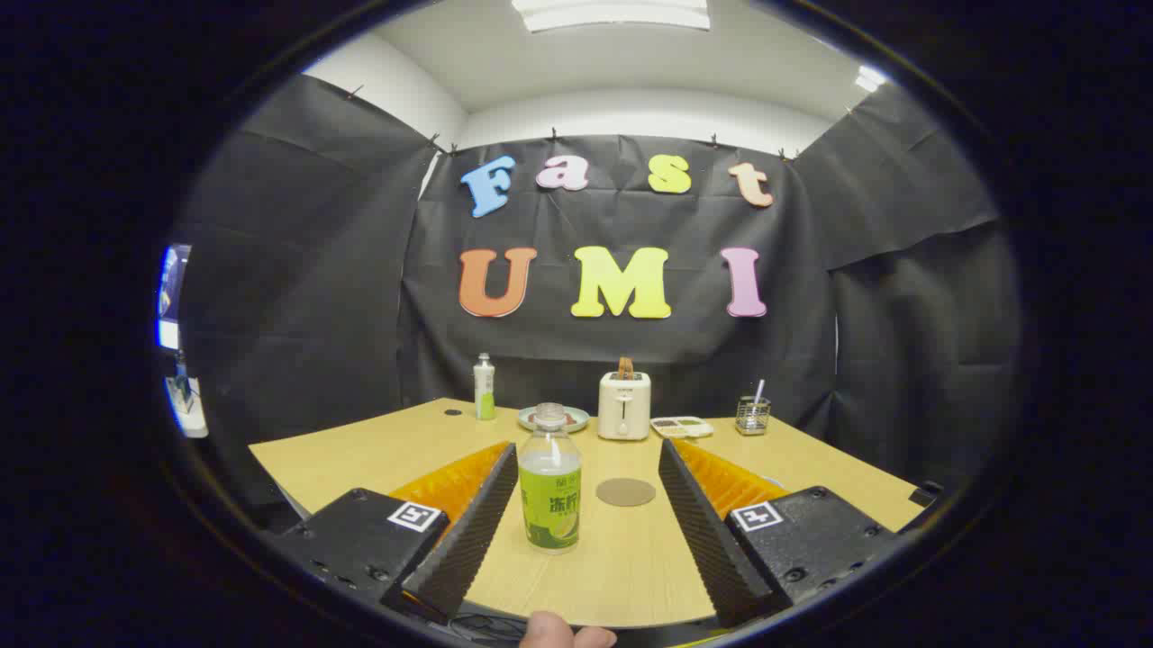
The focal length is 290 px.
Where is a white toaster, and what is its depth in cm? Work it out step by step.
Location: (624, 407)
Endpoints: (599, 405), (649, 405)
Span in the image = 649 - 599 = 50 px
True span ≈ 11.6 cm
Distance from the camera = focal length · true span / span in the image = 290 · 11.6 / 50 = 67.3 cm
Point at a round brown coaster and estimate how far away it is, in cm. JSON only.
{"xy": [625, 491], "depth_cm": 38.3}
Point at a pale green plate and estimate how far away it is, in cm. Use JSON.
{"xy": [579, 421], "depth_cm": 76.4}
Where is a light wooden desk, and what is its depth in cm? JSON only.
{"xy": [361, 454], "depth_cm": 36.7}
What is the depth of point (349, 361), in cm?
71.5
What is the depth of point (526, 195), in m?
1.032
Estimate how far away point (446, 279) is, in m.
1.009
